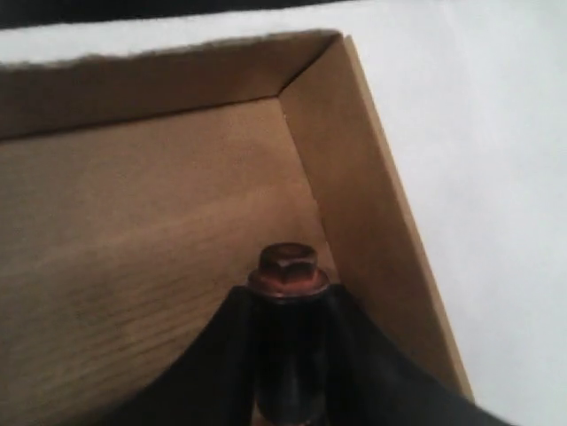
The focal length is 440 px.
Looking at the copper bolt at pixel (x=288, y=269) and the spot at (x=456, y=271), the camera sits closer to the copper bolt at pixel (x=288, y=269).
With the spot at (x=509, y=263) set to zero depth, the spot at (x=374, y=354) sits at -17.4 cm.
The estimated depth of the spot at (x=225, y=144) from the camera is 18.8 cm.
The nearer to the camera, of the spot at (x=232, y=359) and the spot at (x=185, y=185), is the spot at (x=232, y=359).
